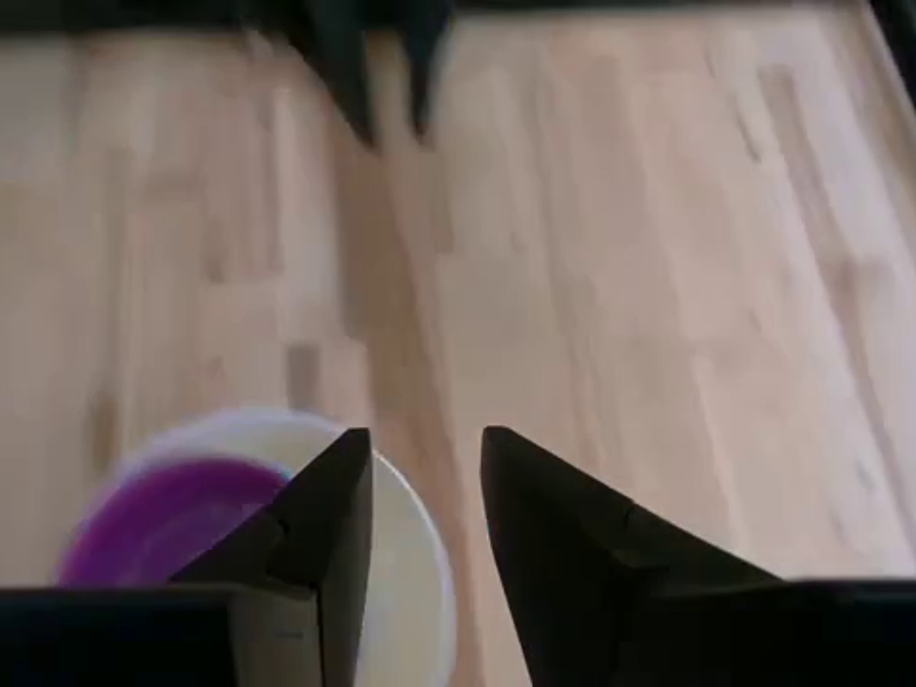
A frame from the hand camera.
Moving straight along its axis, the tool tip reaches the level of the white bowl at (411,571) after 0.107 metres.
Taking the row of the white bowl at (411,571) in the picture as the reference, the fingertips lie above it.
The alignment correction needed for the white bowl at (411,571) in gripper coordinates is 0.006 metres to the right and 0.119 metres down.
